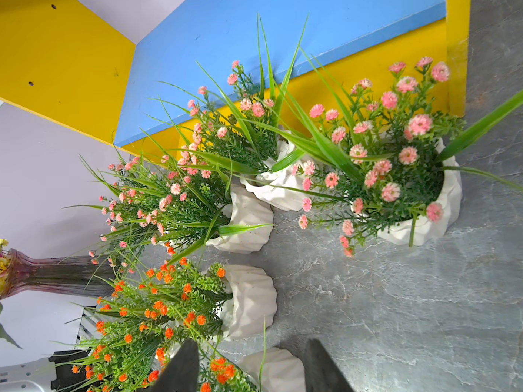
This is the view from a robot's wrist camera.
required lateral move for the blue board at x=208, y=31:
Left
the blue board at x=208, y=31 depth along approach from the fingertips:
31.4 centimeters
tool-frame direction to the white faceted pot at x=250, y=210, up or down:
Down
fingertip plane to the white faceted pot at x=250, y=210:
23.9 centimeters
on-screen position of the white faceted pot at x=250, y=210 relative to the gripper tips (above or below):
Above
